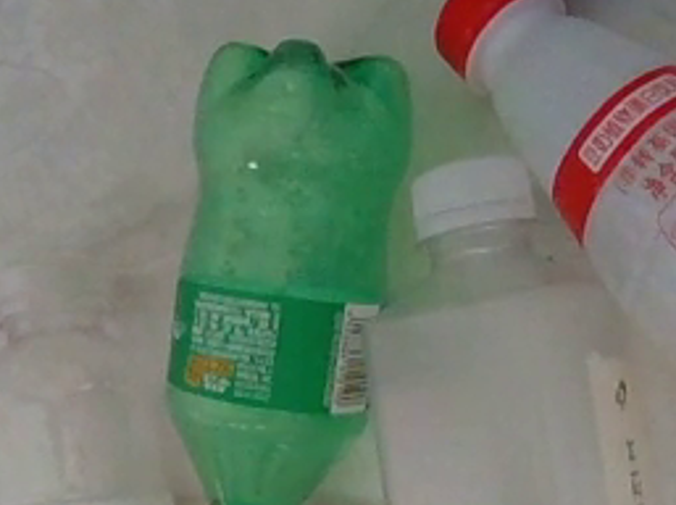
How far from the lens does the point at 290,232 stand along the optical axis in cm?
28.3

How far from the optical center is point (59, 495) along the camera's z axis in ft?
1.057

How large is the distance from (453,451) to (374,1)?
0.495 ft

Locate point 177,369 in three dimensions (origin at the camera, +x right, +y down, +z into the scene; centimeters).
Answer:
(-4.6, 3.4, 29.3)

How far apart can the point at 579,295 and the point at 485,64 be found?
66 mm

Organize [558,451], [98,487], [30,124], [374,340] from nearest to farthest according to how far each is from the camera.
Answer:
1. [558,451]
2. [374,340]
3. [98,487]
4. [30,124]

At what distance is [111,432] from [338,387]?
0.097 meters

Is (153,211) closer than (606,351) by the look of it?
No

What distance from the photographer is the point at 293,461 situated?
0.290 m

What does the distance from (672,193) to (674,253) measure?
0.013 meters

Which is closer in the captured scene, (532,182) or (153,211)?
(532,182)

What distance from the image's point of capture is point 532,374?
24.7cm

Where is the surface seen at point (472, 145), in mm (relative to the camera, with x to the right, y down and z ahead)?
(38, -29, 310)

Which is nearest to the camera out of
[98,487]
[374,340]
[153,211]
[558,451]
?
[558,451]

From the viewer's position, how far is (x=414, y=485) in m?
0.256

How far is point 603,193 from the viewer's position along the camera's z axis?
0.244 meters

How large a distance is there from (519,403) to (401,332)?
0.034 meters

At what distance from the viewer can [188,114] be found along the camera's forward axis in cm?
37.5

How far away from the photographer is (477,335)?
9.93 inches

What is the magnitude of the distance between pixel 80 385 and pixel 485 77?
0.550 ft

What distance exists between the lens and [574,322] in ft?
0.820

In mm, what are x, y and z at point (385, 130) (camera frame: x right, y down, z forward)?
(12, -32, 292)
